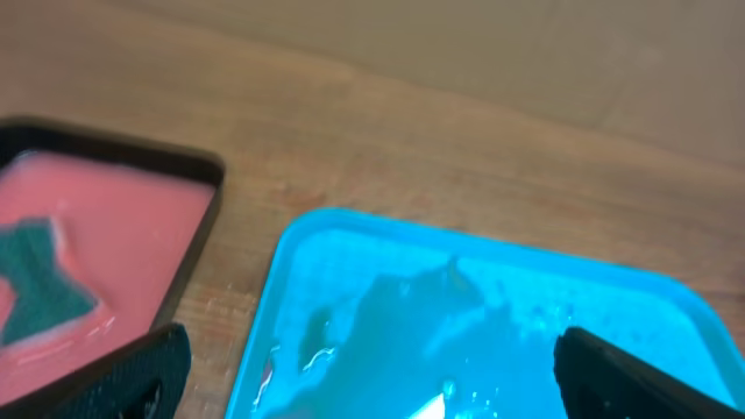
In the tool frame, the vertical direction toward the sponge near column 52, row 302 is down.
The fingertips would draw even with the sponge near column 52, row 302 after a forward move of 111 mm.
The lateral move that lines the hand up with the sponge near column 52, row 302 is 197 mm to the left.
